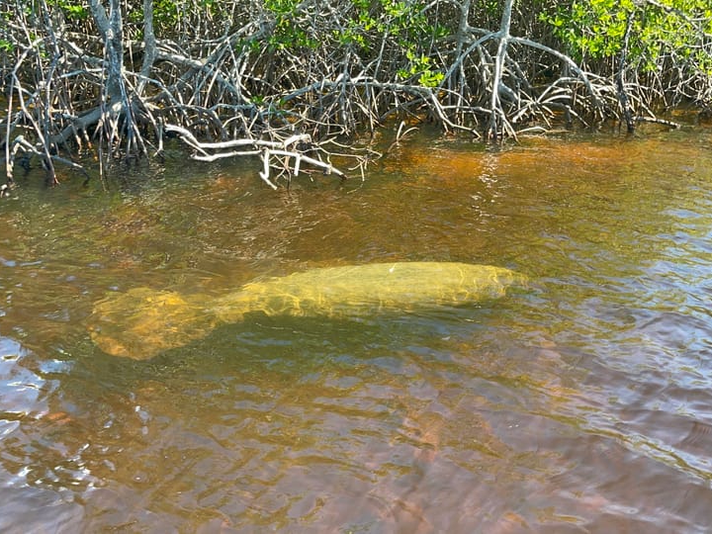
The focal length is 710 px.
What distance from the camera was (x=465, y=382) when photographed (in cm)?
349

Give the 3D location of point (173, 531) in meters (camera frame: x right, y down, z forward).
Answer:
(-0.65, 0.95, 2.51)

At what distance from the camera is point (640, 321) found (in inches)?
161

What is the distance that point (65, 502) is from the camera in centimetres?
263

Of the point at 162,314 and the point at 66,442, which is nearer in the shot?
the point at 66,442

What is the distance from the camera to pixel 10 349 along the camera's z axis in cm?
376

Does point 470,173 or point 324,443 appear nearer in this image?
point 324,443

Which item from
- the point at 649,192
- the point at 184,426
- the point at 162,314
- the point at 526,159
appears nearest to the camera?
the point at 184,426

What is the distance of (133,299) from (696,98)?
8.76 metres

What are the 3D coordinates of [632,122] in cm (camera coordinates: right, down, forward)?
(365, -192, 944)

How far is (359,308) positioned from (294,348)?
1.96ft

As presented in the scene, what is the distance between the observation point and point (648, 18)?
28.2ft

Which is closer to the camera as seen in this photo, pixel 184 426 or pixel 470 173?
pixel 184 426

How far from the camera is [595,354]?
12.2 feet

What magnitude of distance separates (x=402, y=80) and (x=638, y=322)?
6.29m

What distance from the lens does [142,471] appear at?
2.82 meters

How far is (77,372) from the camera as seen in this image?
3541 millimetres

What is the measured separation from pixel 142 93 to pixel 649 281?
5.53 m

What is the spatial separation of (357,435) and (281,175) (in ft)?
15.2

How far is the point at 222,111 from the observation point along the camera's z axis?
900cm

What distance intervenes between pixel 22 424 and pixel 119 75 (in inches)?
191

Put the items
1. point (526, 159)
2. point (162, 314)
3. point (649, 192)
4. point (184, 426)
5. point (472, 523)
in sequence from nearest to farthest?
point (472, 523) → point (184, 426) → point (162, 314) → point (649, 192) → point (526, 159)

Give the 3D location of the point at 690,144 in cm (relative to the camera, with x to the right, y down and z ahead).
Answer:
(410, -150, 877)
